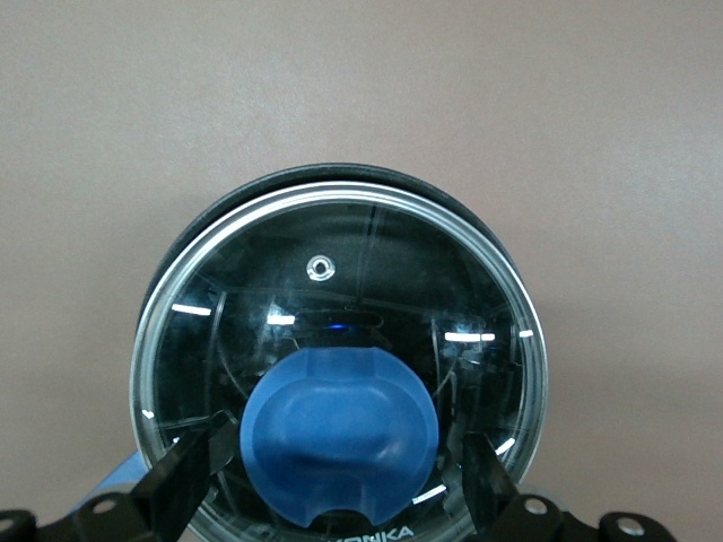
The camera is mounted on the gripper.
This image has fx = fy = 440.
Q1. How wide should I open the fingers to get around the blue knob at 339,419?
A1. About 6.3 cm.

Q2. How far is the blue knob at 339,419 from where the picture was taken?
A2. About 13.4 cm.

